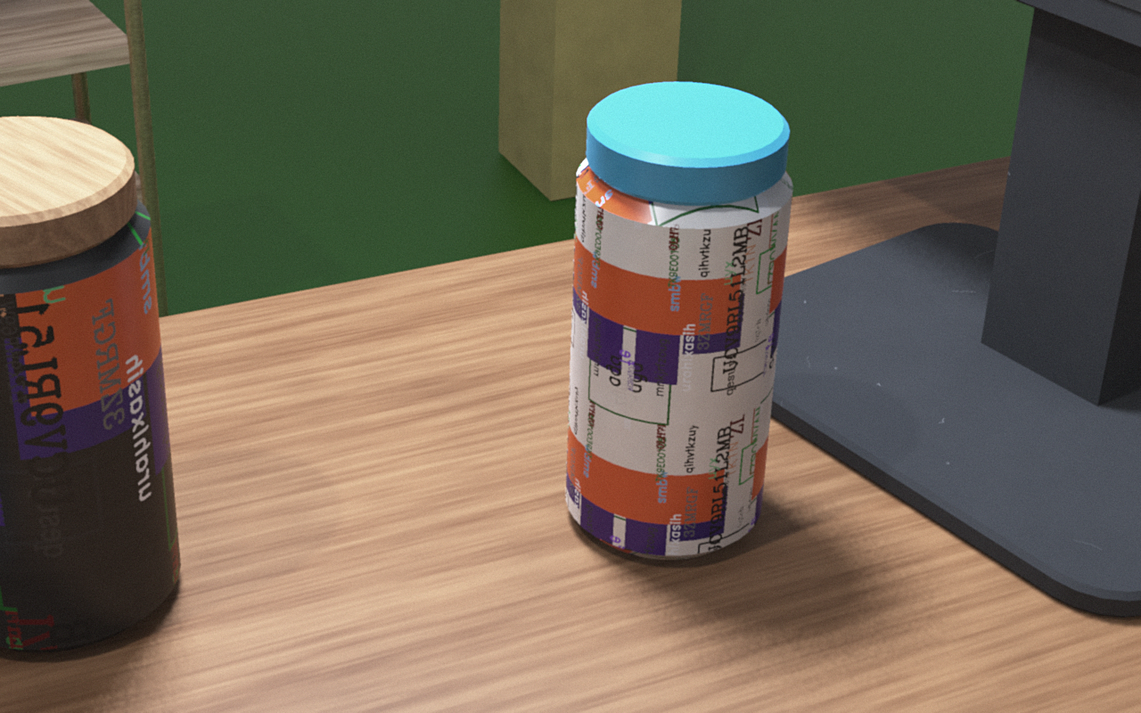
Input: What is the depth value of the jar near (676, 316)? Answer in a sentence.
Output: The jar near (676, 316) is at a depth of 0.564 m.
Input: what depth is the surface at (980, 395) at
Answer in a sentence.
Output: From the lens, the surface at (980, 395) is about 0.690 m away.
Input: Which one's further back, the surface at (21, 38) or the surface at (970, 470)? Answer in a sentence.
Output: Of the surface at (21, 38) and the surface at (970, 470), the one sitting further away is the surface at (21, 38).
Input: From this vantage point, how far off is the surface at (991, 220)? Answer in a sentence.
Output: The camera is separated from the surface at (991, 220) by 0.836 m.
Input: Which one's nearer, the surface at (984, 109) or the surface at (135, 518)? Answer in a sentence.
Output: Of the surface at (984, 109) and the surface at (135, 518), nearest the camera position is the surface at (135, 518).
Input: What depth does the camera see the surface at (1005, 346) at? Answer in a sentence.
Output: The surface at (1005, 346) lies at roughly 0.713 m from the camera.
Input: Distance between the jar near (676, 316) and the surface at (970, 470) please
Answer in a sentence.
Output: The jar near (676, 316) and the surface at (970, 470) are 0.142 m apart.
